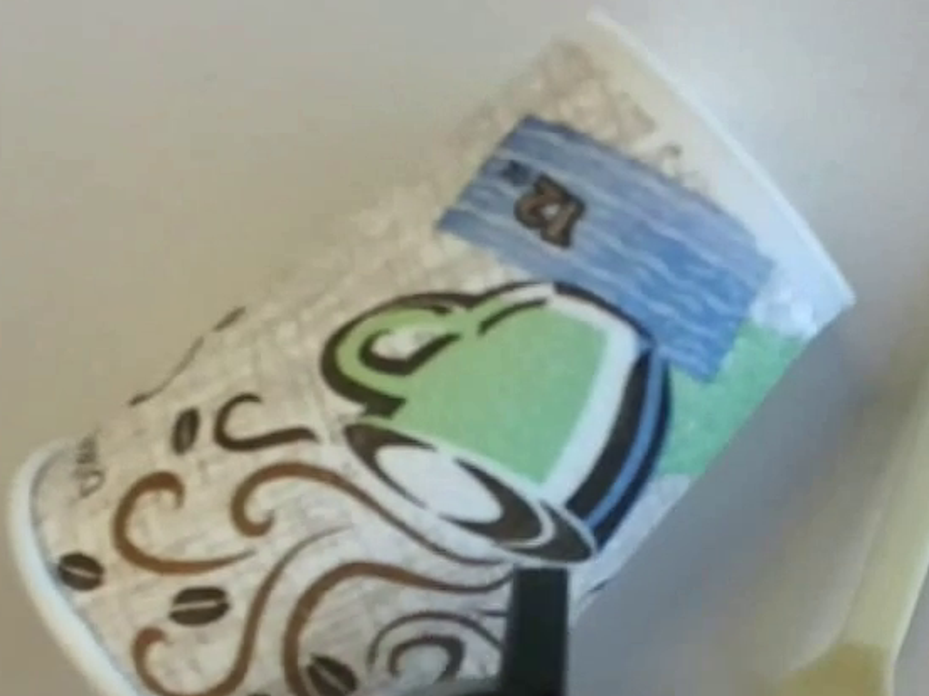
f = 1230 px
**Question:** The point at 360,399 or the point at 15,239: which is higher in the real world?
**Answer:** The point at 360,399.

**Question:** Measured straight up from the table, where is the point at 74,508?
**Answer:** Roughly 3 in.

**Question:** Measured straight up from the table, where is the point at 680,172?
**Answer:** Roughly 2 in.

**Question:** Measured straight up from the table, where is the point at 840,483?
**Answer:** Roughly 0 in.

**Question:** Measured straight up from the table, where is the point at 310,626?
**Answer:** Roughly 3 in.

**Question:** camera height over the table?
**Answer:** Roughly 9 in.

